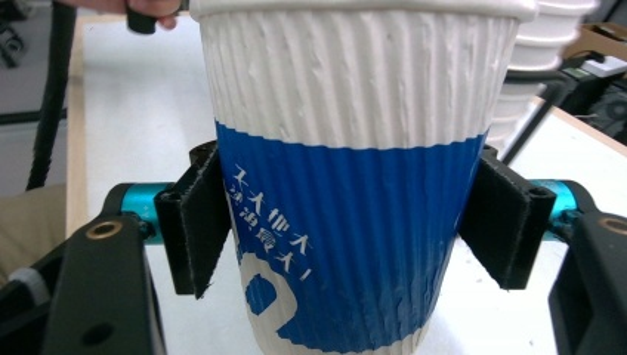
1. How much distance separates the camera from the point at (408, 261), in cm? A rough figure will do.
7
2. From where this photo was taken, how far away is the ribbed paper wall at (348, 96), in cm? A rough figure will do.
6
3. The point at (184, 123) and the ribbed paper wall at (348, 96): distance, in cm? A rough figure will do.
28
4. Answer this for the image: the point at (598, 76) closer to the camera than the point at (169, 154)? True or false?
False.
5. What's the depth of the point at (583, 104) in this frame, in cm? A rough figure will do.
136
